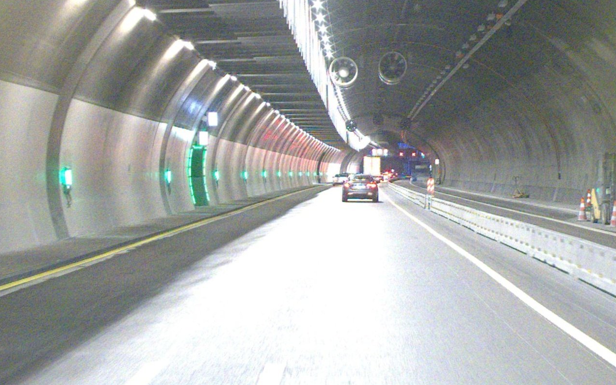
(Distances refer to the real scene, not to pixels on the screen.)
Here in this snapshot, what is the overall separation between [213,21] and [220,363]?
28.2 m

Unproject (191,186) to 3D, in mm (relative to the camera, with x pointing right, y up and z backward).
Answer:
(-4109, 207, -59088)

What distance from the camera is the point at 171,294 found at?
783 inches

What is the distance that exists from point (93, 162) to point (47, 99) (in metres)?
6.64

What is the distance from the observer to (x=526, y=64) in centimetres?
7924

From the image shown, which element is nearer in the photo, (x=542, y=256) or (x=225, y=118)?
(x=542, y=256)

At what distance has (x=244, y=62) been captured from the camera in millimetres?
57288

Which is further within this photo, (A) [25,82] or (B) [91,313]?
(A) [25,82]

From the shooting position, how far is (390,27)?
256 ft

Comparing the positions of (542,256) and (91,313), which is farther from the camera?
(542,256)

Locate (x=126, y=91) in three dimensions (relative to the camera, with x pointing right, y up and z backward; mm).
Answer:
(-4416, 2438, -40643)

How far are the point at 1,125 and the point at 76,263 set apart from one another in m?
3.51

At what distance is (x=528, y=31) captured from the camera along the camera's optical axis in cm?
6686

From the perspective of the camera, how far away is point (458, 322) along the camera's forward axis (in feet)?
55.2

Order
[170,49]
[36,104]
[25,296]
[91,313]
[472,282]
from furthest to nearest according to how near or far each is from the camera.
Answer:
[170,49], [36,104], [472,282], [25,296], [91,313]

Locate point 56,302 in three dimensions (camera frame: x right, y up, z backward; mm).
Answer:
(-2812, -1223, -18738)

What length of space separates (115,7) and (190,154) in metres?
26.4

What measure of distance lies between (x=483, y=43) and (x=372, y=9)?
1278 centimetres

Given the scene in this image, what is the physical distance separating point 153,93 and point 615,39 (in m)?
17.7

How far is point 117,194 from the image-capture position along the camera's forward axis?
41.6 meters

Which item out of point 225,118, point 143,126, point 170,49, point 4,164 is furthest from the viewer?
point 225,118

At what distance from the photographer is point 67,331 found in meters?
15.5

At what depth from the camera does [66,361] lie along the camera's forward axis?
43.1 ft
